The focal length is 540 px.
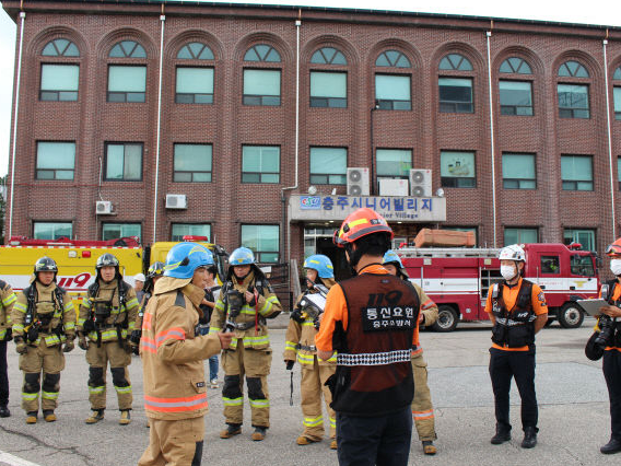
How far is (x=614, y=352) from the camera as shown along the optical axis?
5.34 metres

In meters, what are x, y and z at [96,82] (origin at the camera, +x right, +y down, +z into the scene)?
(-9.05, -6.38, 23.03)

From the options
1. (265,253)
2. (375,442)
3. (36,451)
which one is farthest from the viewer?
(265,253)

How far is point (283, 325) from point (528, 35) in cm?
1771

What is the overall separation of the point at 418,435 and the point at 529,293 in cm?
192

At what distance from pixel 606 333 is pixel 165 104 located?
21.0 metres

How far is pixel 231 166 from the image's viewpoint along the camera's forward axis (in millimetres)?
22886

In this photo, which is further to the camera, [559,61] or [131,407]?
[559,61]

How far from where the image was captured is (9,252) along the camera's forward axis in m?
16.4

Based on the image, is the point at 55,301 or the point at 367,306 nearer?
the point at 367,306

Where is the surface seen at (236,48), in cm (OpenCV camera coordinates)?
(-322, -807, 2353)

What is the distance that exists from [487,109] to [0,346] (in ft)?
72.4

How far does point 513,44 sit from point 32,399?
24.7 m

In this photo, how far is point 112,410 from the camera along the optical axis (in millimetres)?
7388

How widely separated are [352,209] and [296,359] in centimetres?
1562

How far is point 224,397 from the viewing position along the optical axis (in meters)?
6.14

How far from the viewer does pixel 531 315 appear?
5.63 m

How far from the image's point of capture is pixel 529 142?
80.2 feet

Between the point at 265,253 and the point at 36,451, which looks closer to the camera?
the point at 36,451

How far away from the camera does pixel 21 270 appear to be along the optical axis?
53.8 ft

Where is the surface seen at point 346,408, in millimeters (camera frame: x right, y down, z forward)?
(201, 986, 3012)

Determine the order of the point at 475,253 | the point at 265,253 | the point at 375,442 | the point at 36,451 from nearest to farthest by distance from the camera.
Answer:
1. the point at 375,442
2. the point at 36,451
3. the point at 475,253
4. the point at 265,253

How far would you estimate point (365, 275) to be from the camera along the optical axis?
314 centimetres
